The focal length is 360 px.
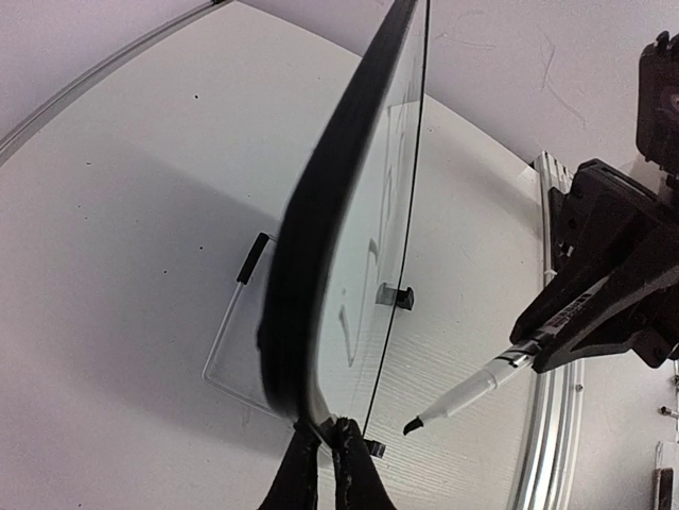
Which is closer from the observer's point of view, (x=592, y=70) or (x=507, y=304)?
(x=507, y=304)

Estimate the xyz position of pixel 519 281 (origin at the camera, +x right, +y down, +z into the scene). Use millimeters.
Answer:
(269, 46, 467)

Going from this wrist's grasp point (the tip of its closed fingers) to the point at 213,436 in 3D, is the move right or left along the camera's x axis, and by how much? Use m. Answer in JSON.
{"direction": "left", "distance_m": 0.096}

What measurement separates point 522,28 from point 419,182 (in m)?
0.35

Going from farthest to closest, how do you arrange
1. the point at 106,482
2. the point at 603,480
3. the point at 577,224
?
the point at 603,480
the point at 106,482
the point at 577,224

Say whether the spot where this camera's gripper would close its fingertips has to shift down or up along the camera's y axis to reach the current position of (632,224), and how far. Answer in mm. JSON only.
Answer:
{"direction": "up", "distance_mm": 62}

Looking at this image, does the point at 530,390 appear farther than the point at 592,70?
No

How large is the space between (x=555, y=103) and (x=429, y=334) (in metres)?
0.52

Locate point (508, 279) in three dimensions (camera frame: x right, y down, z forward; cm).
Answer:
(24.8, 4.3, 45.9)

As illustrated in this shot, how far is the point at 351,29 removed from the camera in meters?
0.61

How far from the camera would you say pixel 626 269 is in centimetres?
10.6

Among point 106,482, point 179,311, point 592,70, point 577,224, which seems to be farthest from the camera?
point 592,70

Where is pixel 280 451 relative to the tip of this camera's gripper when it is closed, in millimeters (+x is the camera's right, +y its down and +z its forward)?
(-42, 119, 177)

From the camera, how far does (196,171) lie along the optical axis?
0.37 m

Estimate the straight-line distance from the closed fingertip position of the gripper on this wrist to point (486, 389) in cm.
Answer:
5.4

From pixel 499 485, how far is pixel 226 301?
35.4 centimetres

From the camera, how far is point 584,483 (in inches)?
13.13

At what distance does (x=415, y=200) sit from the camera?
0.47m

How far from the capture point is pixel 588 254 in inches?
4.69

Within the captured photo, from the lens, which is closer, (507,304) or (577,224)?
(577,224)

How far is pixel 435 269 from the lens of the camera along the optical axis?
42.2 centimetres

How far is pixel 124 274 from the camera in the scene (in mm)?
295

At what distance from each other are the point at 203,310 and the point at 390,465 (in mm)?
225

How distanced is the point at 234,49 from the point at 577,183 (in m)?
0.53

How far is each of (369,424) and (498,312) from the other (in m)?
0.23

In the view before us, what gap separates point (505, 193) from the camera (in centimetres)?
55.4

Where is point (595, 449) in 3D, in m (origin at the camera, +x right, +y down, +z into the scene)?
(0.382, 0.289, 0.365)
